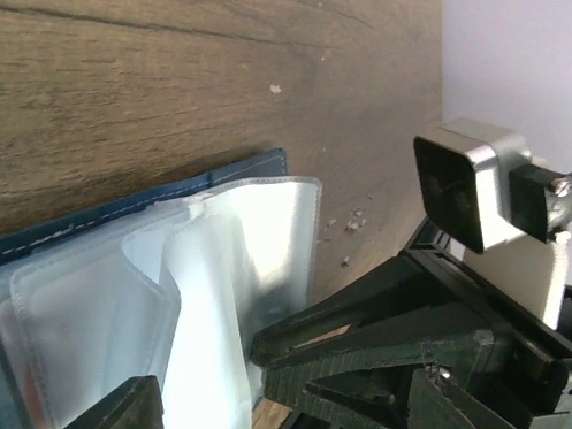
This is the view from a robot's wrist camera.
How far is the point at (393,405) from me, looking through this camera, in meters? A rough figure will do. 0.18
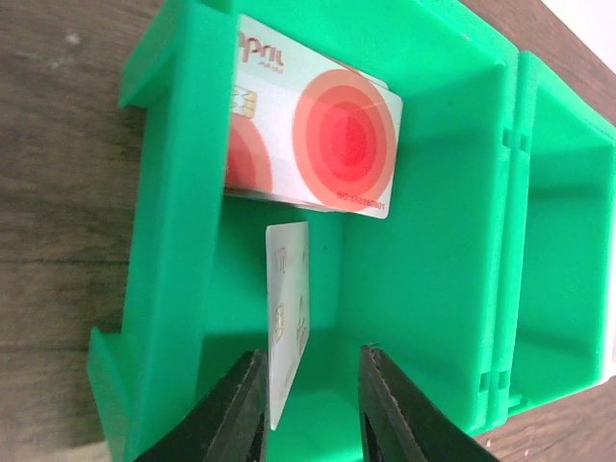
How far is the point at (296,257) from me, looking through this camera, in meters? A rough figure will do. 0.14
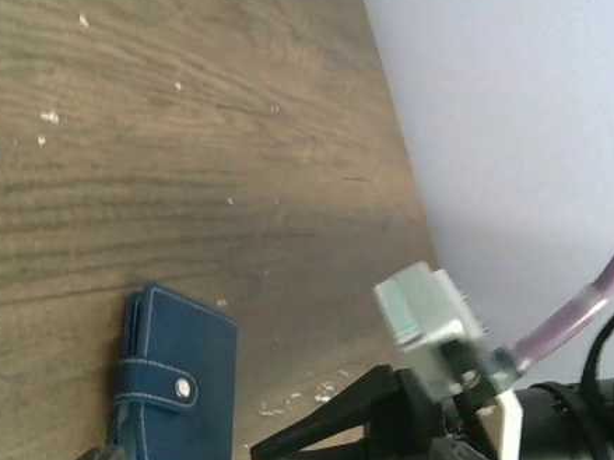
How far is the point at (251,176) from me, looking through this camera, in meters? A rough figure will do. 0.42
